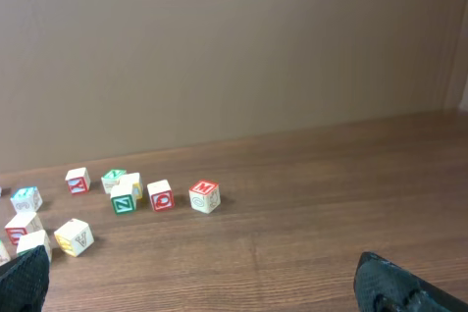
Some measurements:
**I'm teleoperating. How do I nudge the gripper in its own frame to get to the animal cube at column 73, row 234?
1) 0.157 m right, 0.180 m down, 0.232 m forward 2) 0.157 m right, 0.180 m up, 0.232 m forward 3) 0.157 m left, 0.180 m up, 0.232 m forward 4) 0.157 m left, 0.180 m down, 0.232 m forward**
4

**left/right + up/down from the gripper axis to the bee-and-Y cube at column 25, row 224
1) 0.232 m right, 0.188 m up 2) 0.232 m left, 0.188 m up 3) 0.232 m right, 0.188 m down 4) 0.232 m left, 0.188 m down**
4

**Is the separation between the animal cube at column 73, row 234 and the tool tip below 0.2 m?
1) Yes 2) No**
2

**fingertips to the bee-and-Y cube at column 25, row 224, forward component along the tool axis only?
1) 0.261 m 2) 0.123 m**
1

